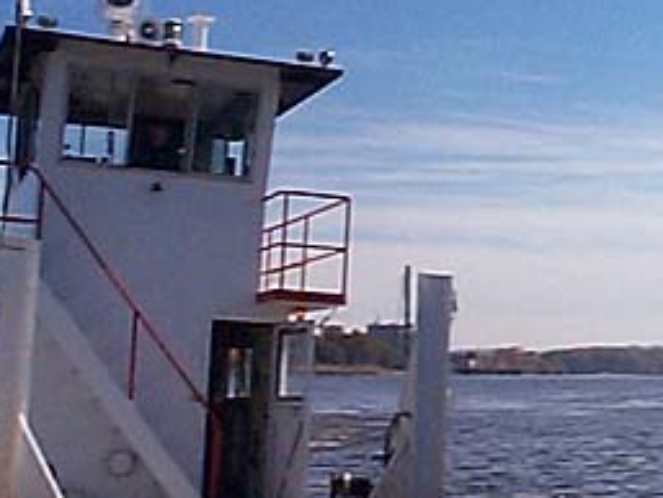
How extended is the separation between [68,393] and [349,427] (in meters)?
36.4

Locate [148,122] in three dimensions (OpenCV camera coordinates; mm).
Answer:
(-1795, -1240, 13455)

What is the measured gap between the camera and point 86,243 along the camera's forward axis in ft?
41.9

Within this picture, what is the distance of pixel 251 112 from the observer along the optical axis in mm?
13557

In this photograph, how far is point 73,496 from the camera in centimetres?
1210

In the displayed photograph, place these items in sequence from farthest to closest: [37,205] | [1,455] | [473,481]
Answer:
[473,481]
[37,205]
[1,455]

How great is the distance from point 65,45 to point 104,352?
293cm

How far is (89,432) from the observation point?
12102mm

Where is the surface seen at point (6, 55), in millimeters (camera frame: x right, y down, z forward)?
(-3273, -1949, 13894)

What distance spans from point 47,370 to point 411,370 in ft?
10.5

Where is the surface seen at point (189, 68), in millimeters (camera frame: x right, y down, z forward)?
(-1375, -1754, 13305)

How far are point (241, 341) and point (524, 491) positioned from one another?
50.2 ft

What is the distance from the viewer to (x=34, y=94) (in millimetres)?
13816

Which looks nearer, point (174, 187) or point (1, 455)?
point (1, 455)

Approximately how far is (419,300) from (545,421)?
46337 mm

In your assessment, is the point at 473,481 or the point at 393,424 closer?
the point at 393,424

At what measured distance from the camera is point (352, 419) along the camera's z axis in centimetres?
5473

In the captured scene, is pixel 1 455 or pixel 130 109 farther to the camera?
pixel 130 109

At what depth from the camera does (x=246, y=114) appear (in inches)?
535

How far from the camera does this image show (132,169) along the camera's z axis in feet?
43.1

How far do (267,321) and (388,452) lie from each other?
6.26 ft

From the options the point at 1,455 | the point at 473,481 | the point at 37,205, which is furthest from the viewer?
the point at 473,481

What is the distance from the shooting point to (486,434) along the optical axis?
47345 millimetres
